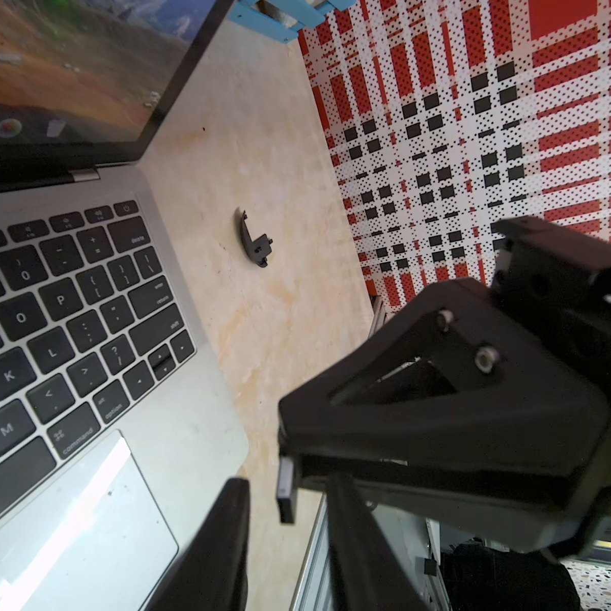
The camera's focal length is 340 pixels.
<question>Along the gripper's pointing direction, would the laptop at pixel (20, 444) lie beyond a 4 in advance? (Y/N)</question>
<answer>N</answer>
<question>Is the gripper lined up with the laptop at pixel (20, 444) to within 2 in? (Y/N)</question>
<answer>N</answer>
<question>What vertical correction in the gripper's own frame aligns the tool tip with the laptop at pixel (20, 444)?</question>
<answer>1.1 in down</answer>
